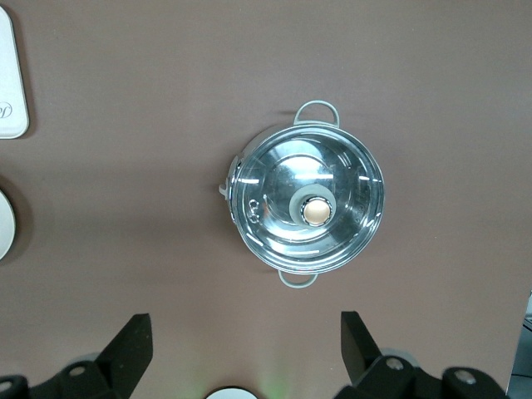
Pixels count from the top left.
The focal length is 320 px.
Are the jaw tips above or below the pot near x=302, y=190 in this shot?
In the shot, the jaw tips are below the pot near x=302, y=190.
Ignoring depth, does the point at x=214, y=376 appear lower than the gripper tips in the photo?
Yes.
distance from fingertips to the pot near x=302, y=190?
About 320 mm from the pot near x=302, y=190.
